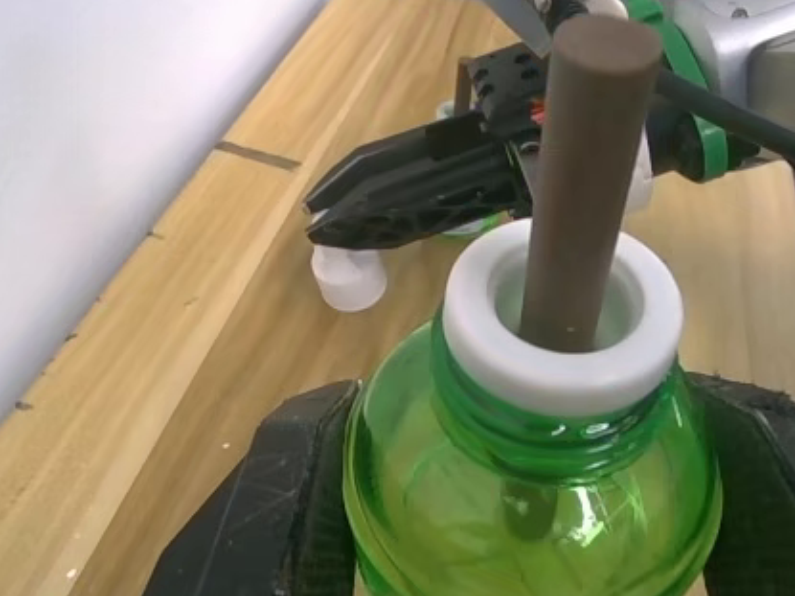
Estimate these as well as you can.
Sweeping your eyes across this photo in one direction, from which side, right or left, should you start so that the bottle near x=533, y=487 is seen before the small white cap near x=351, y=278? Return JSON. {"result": "right"}
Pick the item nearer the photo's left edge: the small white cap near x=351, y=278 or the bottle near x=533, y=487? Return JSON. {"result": "the small white cap"}
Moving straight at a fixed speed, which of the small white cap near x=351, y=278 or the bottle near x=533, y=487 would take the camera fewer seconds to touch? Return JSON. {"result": "the bottle"}
